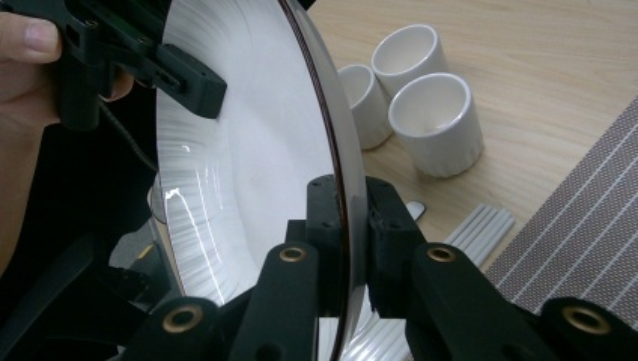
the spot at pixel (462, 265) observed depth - 2.6in
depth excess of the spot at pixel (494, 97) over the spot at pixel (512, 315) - 9.8in
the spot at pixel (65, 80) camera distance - 8.5in
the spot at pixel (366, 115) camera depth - 12.0in
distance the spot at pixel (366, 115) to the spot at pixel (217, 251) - 7.2in
